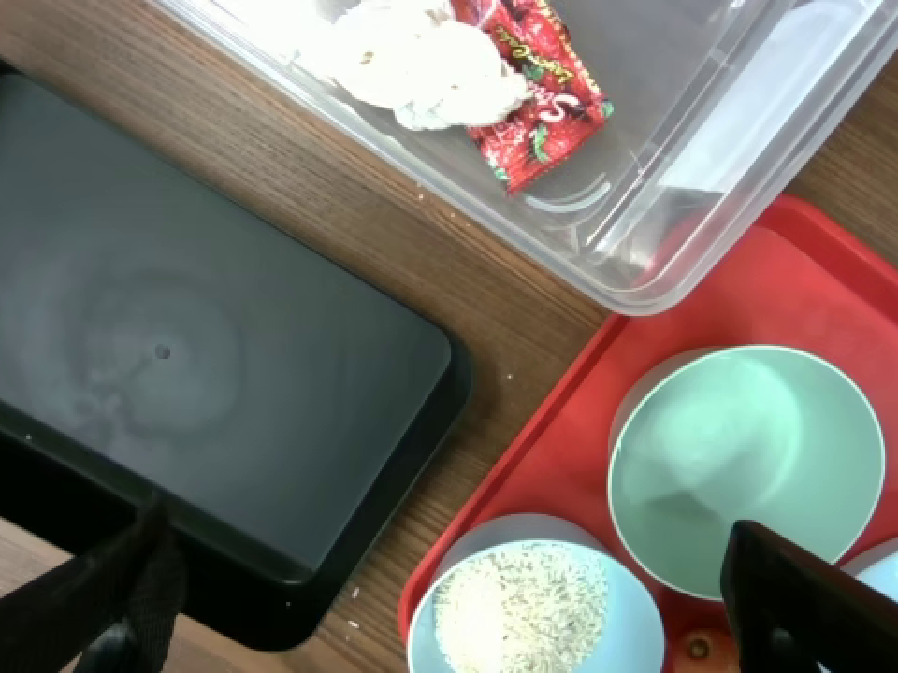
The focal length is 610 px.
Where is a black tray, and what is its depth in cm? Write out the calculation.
Position in the image: (53, 258)
Edge pixels: (0, 515), (201, 184)
Span in the image = √((201 - 0)² + (515 - 184)²) = 387 px
Actual span ≈ 18.1 cm
Depth = focal length · actual span / span in the image = 610 · 18.1 / 387 = 28.5 cm
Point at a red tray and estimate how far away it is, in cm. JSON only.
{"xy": [801, 290], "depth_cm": 29.2}
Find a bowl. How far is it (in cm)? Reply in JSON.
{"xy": [747, 436], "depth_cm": 30.6}
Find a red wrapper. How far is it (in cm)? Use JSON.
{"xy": [528, 143], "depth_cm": 26.1}
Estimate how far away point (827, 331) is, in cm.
29.6
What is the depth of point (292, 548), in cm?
32.3
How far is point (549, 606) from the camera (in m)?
0.31
